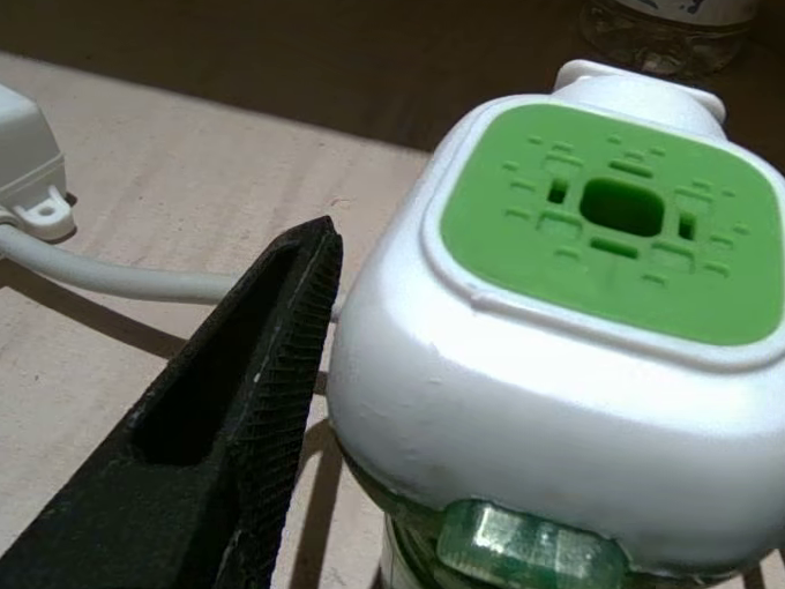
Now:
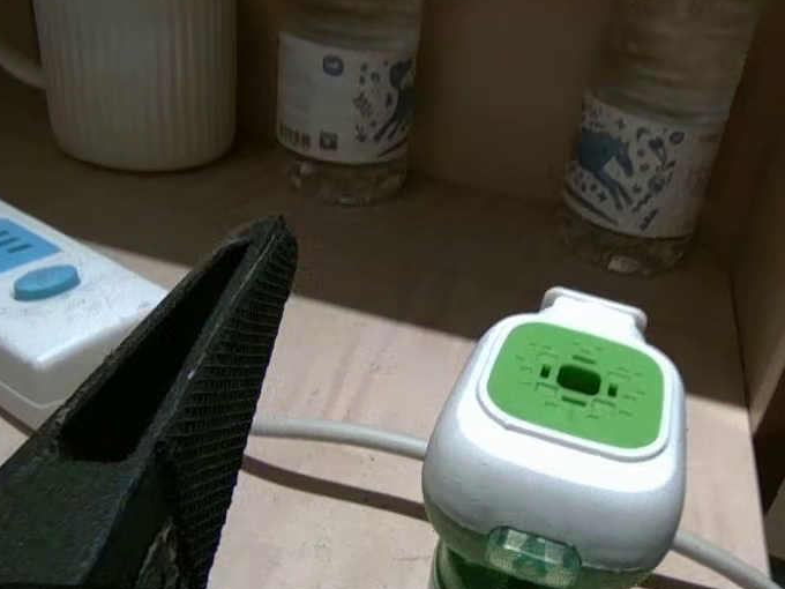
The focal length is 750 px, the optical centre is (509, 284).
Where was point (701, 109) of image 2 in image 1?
out of view
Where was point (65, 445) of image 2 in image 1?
on the gripper
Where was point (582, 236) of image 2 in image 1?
[609, 31]
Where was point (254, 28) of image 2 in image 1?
out of view
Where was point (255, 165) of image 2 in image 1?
out of view
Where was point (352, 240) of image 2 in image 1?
[309, 37]
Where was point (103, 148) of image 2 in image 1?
out of view
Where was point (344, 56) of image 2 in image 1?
out of view
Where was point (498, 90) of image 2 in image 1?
out of view
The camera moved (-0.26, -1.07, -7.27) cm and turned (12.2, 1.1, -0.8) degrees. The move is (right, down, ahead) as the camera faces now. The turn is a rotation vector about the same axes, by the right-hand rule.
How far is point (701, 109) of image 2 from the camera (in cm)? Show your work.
Same point in image 1: out of view, so can't triangulate
Depth: about 32.5 cm
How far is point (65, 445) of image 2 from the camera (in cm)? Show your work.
Same point in image 1: it moves with the camera, so can't triangulate
Depth: about 7.2 cm
